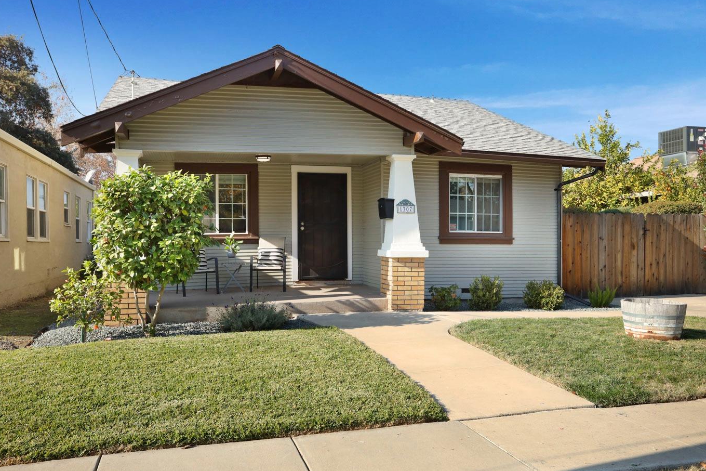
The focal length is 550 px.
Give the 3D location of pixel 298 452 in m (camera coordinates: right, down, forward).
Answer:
(-0.33, 1.33, 3.37)

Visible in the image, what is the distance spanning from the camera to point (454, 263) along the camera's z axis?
10815 mm

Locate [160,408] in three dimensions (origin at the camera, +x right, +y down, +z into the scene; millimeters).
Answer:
(-1363, 1230, 3932)

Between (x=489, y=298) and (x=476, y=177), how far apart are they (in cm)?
273

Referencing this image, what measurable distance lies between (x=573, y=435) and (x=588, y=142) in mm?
18240

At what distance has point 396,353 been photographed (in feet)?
19.4

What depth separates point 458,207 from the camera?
1097cm

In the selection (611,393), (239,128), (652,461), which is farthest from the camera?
(239,128)

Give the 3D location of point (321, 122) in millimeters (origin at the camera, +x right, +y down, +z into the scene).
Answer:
(-479, -1716, 8424)

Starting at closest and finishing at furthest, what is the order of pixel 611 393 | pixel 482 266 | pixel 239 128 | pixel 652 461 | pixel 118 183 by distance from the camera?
1. pixel 652 461
2. pixel 611 393
3. pixel 118 183
4. pixel 239 128
5. pixel 482 266

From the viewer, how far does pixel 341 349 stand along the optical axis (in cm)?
582

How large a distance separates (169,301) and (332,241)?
11.6ft

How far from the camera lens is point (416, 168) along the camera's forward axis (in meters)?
10.7

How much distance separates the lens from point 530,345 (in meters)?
6.11

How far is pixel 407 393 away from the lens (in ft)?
14.3

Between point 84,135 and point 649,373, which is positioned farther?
point 84,135

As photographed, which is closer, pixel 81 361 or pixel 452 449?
pixel 452 449

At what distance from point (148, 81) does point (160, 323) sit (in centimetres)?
621

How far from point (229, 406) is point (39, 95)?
24.7 m

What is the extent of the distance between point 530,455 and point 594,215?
927 centimetres

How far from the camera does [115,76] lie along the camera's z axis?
15.6 metres

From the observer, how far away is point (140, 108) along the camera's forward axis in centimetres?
735

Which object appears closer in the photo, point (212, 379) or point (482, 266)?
point (212, 379)
